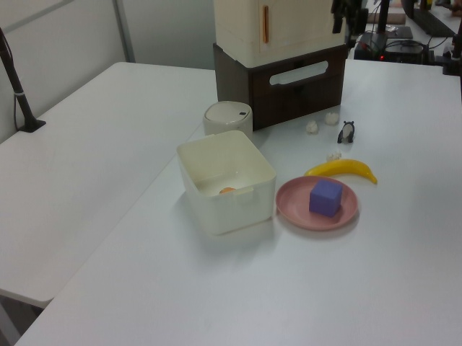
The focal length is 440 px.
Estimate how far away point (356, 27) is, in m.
1.05
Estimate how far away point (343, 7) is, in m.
1.10
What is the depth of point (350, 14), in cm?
107.4
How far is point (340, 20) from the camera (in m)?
1.16
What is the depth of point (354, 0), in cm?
104.6
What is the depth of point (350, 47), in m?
1.11
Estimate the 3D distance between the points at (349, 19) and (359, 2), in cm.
4.5
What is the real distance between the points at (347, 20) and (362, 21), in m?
0.04
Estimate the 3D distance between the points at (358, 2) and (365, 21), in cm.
4.8
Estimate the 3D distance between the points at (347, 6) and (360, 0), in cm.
3.6
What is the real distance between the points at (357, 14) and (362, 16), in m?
0.01
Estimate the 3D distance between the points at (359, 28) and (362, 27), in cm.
1.6
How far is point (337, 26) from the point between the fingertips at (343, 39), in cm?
4.6
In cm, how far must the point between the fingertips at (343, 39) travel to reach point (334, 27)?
4.7
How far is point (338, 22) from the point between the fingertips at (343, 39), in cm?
5.1
